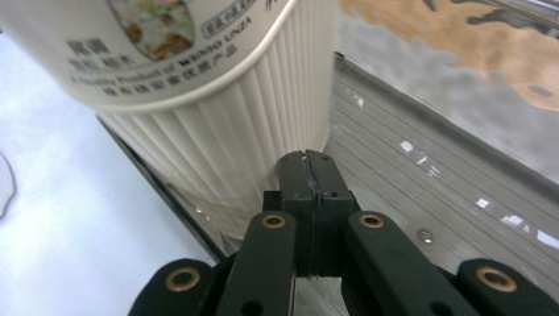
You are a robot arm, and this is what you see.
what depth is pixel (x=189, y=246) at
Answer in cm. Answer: 16.0 cm from the camera.
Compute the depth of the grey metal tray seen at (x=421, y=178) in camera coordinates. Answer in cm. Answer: 16.5 cm or so.
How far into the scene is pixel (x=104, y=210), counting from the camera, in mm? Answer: 177 mm.
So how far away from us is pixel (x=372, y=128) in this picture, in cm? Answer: Around 18.4 cm.
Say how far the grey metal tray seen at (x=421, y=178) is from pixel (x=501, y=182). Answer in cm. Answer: Somewhere around 4.3 cm.
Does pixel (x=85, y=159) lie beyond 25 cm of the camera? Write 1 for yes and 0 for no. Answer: 0
